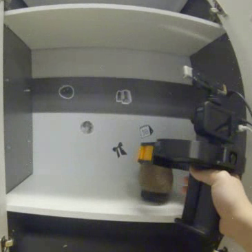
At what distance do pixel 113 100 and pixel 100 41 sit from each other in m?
0.18

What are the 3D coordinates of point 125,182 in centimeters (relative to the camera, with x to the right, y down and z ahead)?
(0.4, 16.9, 58.0)

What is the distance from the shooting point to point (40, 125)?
0.56 meters

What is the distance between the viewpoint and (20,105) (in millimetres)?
470

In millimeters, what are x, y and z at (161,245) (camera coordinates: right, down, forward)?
(136, 353, 540)

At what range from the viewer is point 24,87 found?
1.652 ft

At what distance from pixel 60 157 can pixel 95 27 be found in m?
0.39

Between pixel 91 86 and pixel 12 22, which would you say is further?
pixel 91 86

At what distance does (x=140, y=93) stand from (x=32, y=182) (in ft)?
1.29

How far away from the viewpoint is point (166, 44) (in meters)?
0.56

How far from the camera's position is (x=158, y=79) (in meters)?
0.62

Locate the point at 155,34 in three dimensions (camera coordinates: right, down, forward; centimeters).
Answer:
(10.2, -25.6, 50.9)

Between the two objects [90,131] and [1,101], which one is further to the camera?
[90,131]

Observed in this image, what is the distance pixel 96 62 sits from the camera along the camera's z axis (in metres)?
0.60

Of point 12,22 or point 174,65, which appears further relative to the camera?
point 174,65

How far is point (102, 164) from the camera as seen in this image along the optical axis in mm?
584

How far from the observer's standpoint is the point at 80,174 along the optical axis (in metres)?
0.57

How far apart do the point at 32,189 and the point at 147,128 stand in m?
0.35

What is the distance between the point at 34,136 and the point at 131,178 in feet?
0.98

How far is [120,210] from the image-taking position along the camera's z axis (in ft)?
1.22

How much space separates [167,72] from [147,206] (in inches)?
16.40
